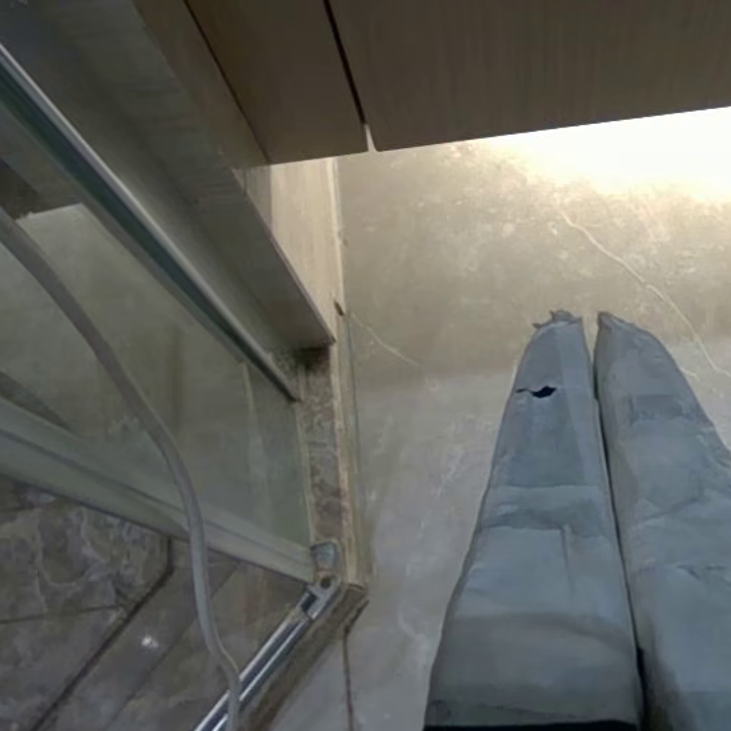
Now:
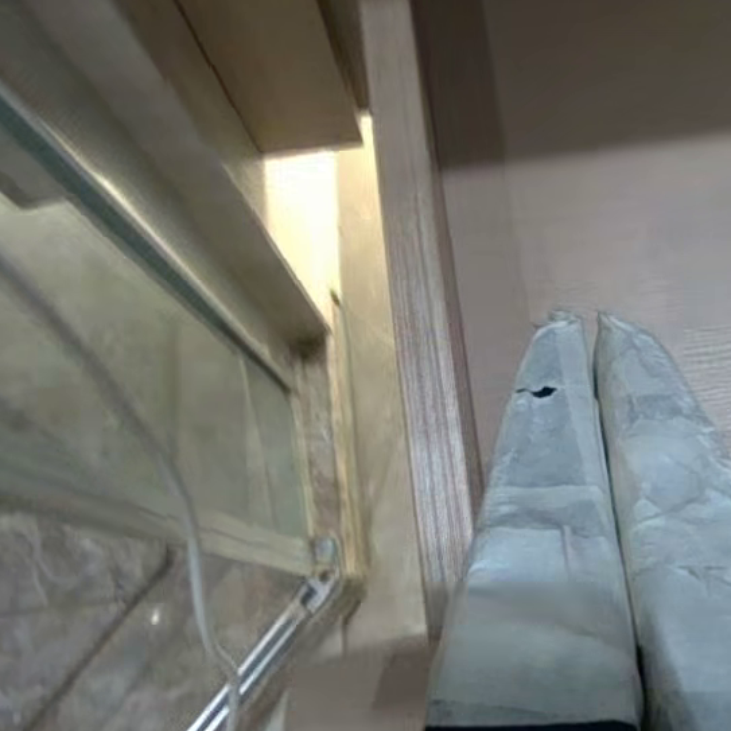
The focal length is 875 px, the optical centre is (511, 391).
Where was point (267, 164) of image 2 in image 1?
[274, 172]
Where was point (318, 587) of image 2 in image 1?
[319, 594]
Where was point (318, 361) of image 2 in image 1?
[321, 370]
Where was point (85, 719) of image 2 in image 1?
[84, 727]
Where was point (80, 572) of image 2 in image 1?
[81, 580]
